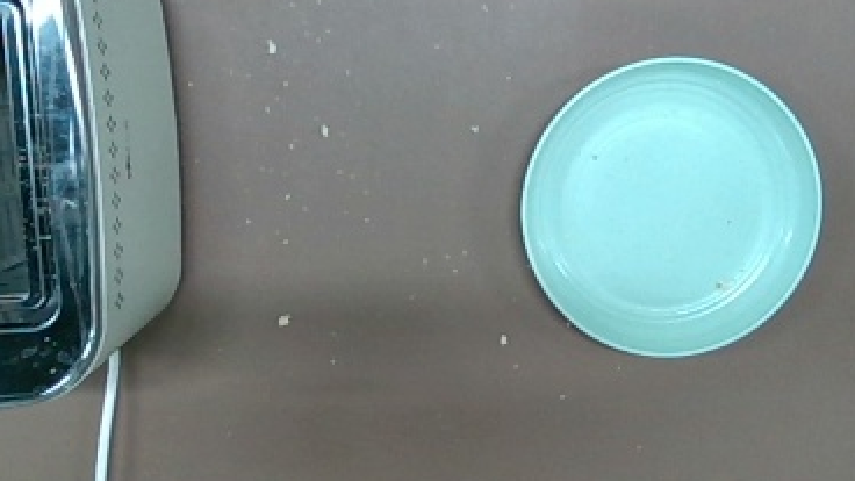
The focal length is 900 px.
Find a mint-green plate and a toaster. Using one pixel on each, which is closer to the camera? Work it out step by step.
Mint-green plate: pixel (674, 184), depth: about 60.2 cm
Toaster: pixel (24, 33), depth: about 41.7 cm
Compare the depths: 41.7 < 60.2
Answer: toaster
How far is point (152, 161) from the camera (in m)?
0.527
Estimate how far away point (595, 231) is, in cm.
60.3
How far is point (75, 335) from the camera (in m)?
0.435
